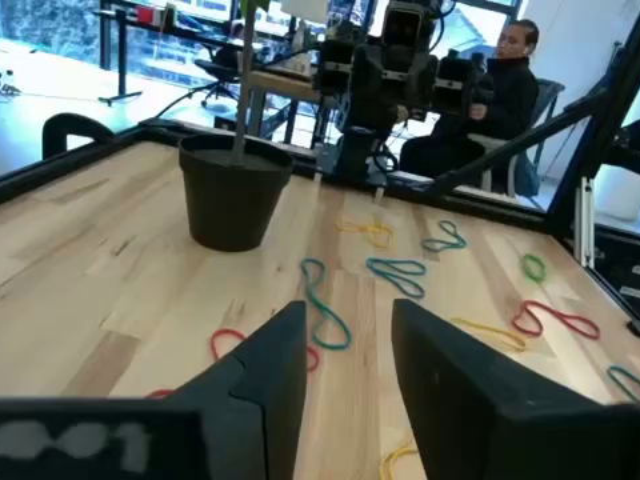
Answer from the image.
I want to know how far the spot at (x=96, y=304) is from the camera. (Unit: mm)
340 mm
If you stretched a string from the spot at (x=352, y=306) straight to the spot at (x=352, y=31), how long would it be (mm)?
368 mm
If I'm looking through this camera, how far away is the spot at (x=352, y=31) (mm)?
567 mm
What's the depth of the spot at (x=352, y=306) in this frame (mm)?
420 mm
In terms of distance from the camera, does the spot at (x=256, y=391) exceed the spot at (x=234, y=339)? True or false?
false
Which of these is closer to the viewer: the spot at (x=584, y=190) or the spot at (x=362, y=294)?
the spot at (x=362, y=294)
